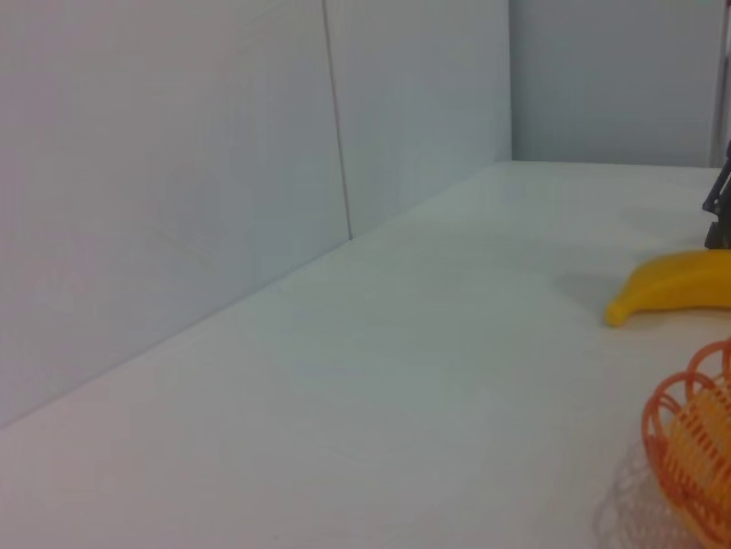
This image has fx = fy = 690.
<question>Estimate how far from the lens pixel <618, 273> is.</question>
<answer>51.4 cm.</answer>
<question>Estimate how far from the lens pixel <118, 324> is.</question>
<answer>46.1 cm.</answer>
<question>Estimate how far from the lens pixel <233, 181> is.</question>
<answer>52.1 cm.</answer>
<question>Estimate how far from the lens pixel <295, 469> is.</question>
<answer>34.1 cm.</answer>
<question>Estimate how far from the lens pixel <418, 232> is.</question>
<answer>65.8 cm.</answer>
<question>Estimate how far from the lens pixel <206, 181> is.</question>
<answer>50.1 cm.</answer>
